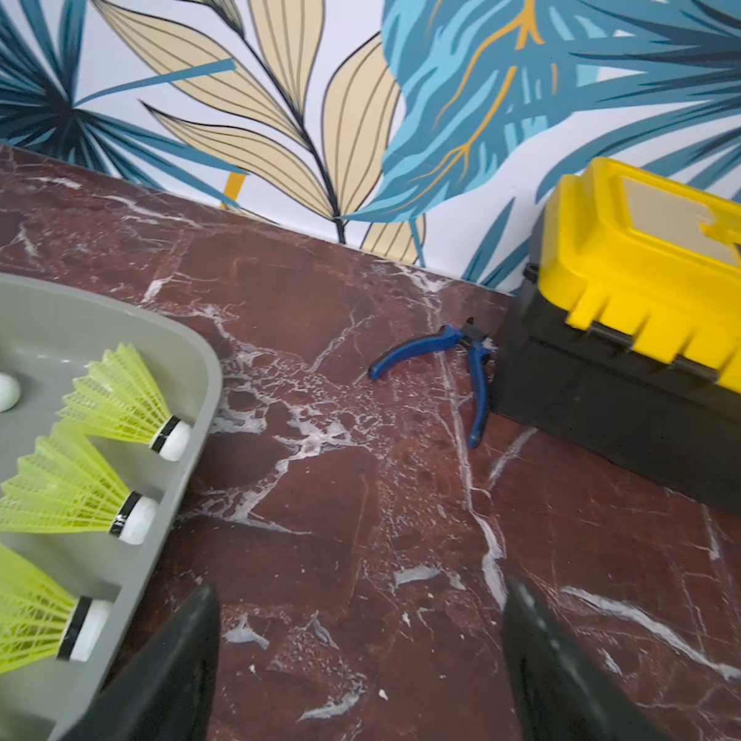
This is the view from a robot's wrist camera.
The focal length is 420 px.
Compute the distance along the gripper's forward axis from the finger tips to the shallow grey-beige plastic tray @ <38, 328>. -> 22.9 centimetres
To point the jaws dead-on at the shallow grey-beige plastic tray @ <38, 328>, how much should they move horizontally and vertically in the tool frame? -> Left: 24.6 centimetres, then down: 2.9 centimetres
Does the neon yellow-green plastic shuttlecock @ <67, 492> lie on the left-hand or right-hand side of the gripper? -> Left
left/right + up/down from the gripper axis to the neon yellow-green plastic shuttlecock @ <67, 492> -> Left: 16.2 centimetres, then down: 7.3 centimetres
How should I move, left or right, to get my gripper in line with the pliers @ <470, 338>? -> Right
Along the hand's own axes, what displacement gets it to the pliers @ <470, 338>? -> Right: 11.0 centimetres, then down: 7.9 centimetres, then forward: 33.2 centimetres
